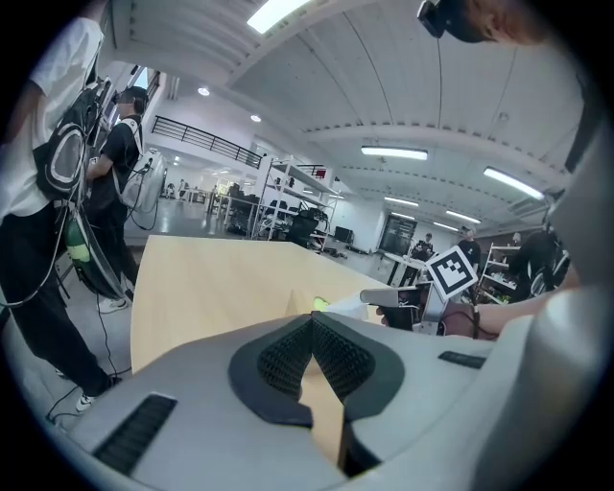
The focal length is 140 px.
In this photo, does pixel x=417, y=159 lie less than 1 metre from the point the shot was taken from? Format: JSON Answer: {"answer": false}
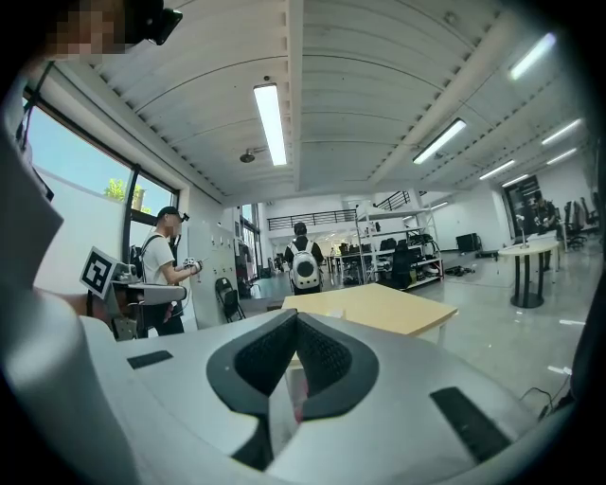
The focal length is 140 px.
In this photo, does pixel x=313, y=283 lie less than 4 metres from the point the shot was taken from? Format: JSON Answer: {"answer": true}
